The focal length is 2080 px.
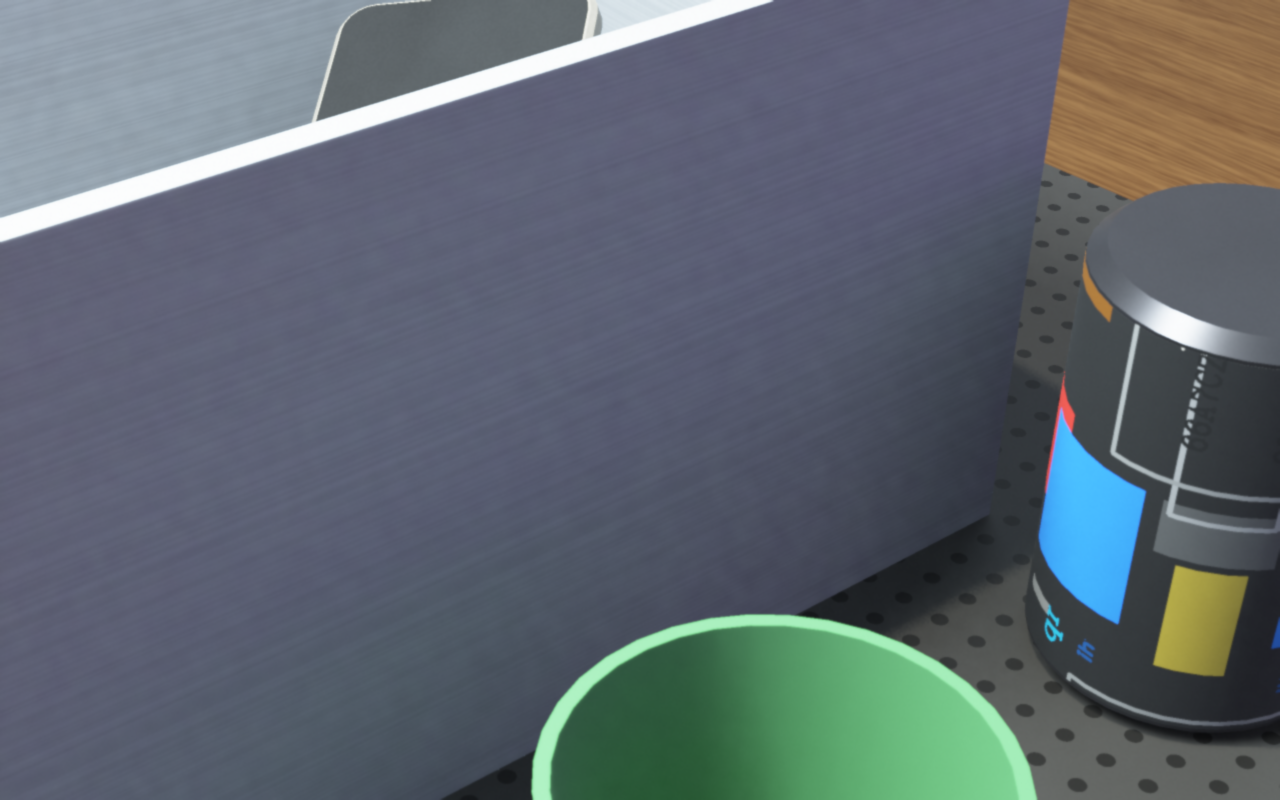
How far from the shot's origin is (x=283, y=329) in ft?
1.217

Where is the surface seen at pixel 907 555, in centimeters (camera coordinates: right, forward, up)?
(6.9, 53.8, -4.0)

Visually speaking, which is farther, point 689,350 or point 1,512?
point 689,350

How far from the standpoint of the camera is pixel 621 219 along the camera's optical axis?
0.412m

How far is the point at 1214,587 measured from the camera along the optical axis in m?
0.458

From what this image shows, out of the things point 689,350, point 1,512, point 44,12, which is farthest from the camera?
point 44,12

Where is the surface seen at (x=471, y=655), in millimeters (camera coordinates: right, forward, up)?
(-36, 446, -55)

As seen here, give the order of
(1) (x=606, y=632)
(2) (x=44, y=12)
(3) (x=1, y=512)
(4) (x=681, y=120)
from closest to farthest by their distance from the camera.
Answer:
(3) (x=1, y=512)
(4) (x=681, y=120)
(1) (x=606, y=632)
(2) (x=44, y=12)

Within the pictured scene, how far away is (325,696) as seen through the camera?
1.389 feet

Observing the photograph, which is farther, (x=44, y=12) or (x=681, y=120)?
(x=44, y=12)

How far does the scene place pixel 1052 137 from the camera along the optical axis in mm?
2046

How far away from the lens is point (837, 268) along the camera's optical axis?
0.463 metres

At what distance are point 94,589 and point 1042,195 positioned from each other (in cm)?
41.4

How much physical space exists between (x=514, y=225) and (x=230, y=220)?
0.204 feet

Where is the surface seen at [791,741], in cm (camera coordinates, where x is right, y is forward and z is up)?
(2.9, 40.4, -6.6)

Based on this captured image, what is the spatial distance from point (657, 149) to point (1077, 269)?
285 millimetres

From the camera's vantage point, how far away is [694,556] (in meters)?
0.480

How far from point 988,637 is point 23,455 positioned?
256 millimetres

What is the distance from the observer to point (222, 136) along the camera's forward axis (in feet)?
1.902

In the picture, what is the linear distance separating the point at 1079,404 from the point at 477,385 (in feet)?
0.462

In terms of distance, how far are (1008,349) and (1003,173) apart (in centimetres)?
5.5

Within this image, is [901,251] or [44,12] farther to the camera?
[44,12]

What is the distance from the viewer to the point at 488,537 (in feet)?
1.417
